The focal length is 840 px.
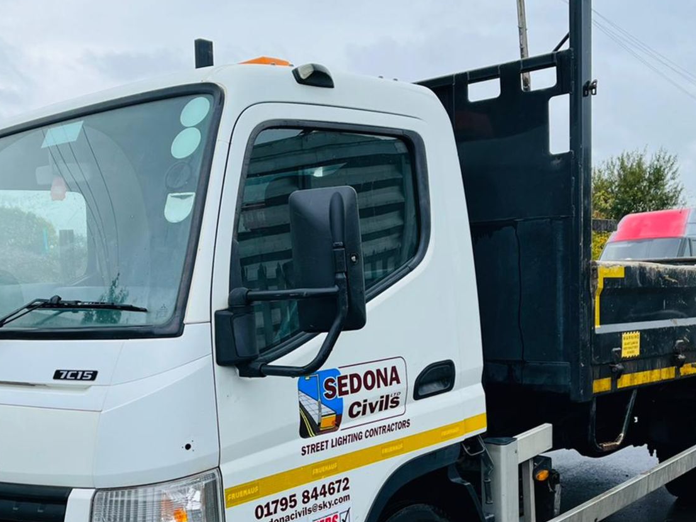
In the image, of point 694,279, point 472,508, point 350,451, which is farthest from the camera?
point 694,279

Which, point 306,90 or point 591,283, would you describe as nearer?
point 306,90

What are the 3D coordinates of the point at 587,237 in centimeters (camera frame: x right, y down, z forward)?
(99, -9, 358)

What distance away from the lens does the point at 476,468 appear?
3526 millimetres

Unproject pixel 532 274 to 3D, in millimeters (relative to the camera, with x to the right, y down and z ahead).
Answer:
(795, 63, 3701)

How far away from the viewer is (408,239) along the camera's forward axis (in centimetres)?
314

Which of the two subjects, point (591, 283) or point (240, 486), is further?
point (591, 283)

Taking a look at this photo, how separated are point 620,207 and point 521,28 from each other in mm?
13393

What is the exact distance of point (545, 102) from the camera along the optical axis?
12.2ft

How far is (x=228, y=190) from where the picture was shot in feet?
8.16

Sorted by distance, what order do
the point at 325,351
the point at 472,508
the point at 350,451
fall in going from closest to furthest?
the point at 325,351, the point at 350,451, the point at 472,508

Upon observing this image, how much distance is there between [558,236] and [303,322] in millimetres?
1619

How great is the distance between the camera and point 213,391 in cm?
231

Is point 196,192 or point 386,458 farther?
point 386,458

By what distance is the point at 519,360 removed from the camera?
374cm

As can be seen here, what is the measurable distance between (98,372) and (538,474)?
7.30 feet

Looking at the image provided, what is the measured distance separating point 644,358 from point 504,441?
1.10 metres

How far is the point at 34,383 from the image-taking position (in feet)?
7.72

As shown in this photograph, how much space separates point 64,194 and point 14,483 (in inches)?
39.0

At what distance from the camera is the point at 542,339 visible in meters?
3.68

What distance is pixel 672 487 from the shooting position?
6.02m

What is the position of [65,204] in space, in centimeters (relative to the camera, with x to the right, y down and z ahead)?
(-95, -19, 279)

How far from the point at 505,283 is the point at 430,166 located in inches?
30.3
